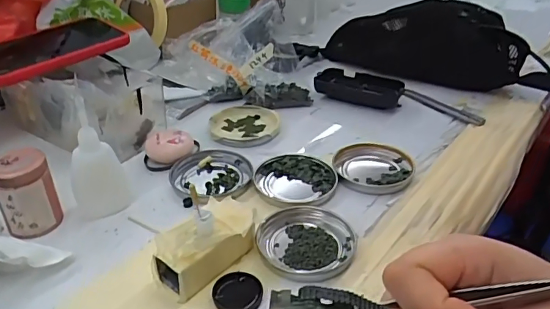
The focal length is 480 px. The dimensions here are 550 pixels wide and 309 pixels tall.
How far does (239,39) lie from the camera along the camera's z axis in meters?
0.65

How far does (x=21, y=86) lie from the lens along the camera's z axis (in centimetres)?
49.7

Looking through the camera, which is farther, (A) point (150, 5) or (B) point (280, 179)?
(A) point (150, 5)

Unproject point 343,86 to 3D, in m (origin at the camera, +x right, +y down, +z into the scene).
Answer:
(0.088, -0.088, 0.626)

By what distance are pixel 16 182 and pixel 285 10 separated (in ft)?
1.88

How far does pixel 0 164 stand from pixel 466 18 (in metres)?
0.54

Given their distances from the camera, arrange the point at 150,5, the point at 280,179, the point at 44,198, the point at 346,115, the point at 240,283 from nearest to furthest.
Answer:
the point at 240,283 < the point at 44,198 < the point at 280,179 < the point at 346,115 < the point at 150,5

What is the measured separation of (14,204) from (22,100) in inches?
6.87

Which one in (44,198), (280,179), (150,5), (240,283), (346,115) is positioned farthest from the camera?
(150,5)

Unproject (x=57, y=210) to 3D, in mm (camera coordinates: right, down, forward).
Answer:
(-186, 49, 414)

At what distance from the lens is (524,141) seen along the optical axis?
1.775 feet

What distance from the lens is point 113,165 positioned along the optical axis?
424 millimetres

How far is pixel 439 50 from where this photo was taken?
0.62m

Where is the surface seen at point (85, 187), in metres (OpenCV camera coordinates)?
(-0.166, 0.029, 0.421)

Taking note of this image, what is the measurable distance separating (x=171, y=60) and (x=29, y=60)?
195mm

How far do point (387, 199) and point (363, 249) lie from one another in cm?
7.3

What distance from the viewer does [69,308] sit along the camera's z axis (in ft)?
1.13

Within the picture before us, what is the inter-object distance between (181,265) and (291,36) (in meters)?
0.54

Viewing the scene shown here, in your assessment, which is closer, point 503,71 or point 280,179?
point 280,179

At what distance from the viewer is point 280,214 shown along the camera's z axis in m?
0.42

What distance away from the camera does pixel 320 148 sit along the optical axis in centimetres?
54.1

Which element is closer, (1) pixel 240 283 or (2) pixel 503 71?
(1) pixel 240 283

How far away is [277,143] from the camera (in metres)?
0.53
